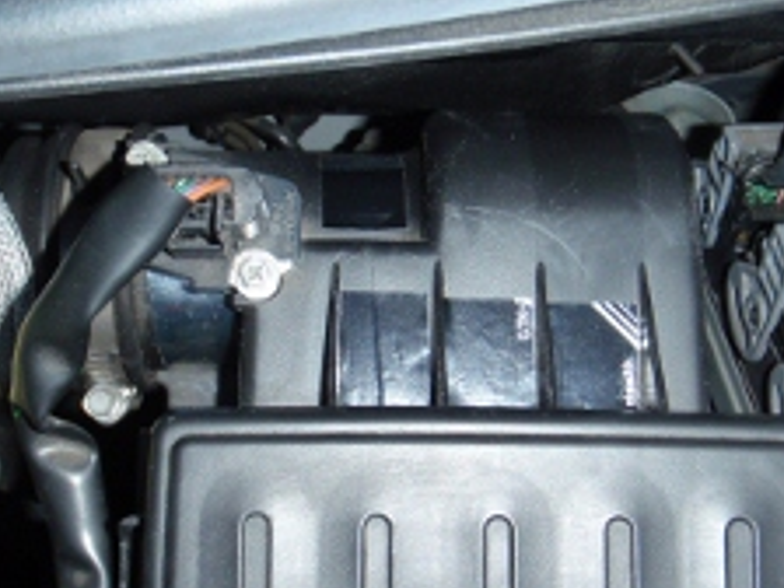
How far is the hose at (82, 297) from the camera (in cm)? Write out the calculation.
Opposite edges: (163, 175), (14, 406)
True size ≈ 9.6 cm
Apparent size = √((163 − 14)² + (406 − 175)²) = 275 px
Focal length ≈ 1130 px
Depth = focal length × true size / apparent size = 1130 × 9.6 / 275 = 39.4 cm
